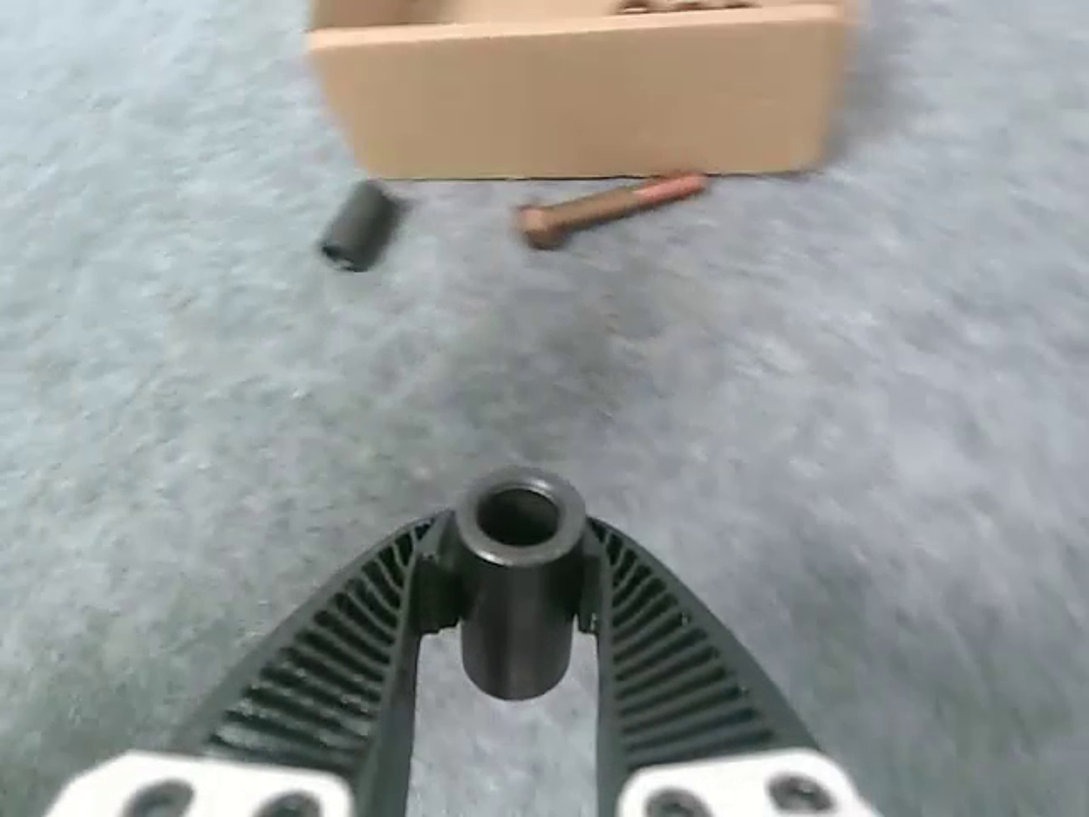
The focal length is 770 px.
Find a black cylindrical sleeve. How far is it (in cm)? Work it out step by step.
Pixel: (359, 223)
Endpoints: (337, 265), (387, 192)
Size in the image = √((387 − 337)² + (265 − 192)²) = 88 px
True size ≈ 3.5 cm
Distance = focal length × true size / size in the image = 770 × 3.5 / 88 = 30.6 cm
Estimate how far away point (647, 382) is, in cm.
26.4
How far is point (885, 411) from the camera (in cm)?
24.5
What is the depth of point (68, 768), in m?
0.234
